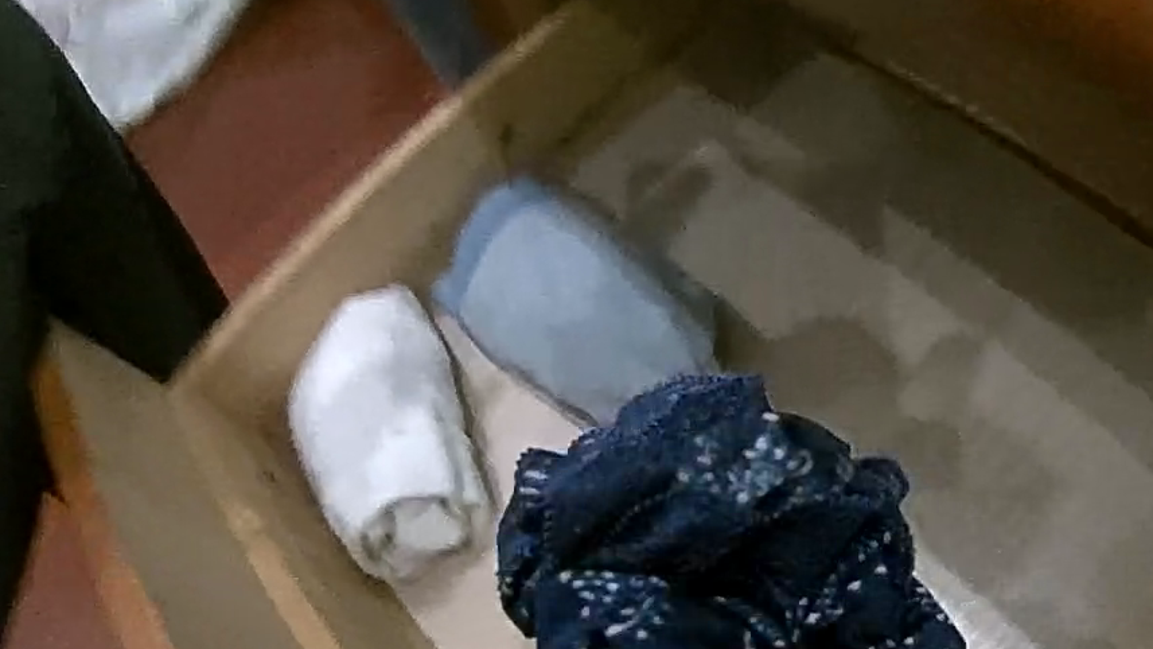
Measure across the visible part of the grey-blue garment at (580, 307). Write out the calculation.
Actual span ≈ 6.1 cm
Opposite edges: (529, 382), (625, 244)
Span in the image = sqrt((625 - 529)^2 + (382 - 244)^2) = 168 px
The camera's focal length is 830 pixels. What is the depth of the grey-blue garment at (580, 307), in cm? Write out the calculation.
Depth = focal length * actual span / span in the image = 830 * 6.1 / 168 = 30.1 cm
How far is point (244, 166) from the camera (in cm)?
84.9
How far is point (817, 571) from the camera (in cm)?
10.9
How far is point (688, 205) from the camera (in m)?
0.34
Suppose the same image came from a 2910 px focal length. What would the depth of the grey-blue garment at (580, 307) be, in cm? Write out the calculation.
Depth = focal length * actual span / span in the image = 2910 * 6.1 / 168 = 105.7 cm
